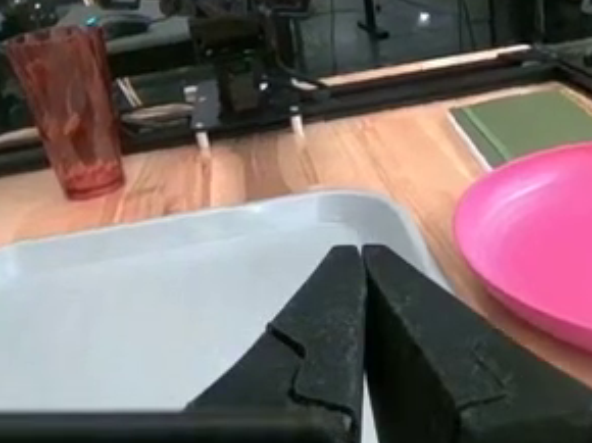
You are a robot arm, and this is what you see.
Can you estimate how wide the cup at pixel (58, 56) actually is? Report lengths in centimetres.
I'd estimate 7.0 centimetres.

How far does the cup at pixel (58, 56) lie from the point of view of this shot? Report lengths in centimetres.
Roughly 59.0 centimetres from the viewpoint.

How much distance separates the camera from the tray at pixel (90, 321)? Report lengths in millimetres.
It's about 435 millimetres away.

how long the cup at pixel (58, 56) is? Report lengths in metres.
I'd guess 0.161 metres.

